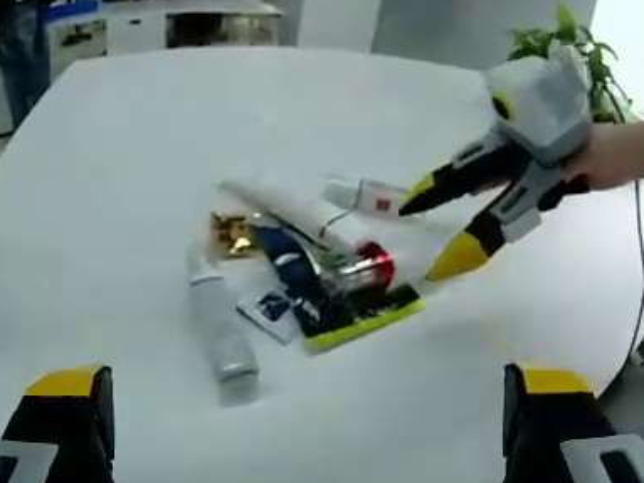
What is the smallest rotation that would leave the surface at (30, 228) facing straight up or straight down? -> 0°
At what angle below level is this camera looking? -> 41°
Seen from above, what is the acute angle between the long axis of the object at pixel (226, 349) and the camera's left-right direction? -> 65°
